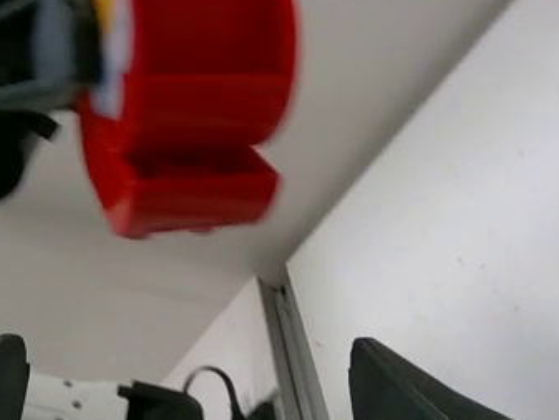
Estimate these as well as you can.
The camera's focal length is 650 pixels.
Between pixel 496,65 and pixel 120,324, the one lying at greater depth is pixel 120,324.
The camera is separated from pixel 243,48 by 123 mm.
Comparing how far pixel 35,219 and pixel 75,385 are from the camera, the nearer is pixel 75,385.
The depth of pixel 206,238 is 740 mm.
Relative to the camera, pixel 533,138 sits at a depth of 518 mm.
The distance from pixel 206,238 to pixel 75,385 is 304 mm.
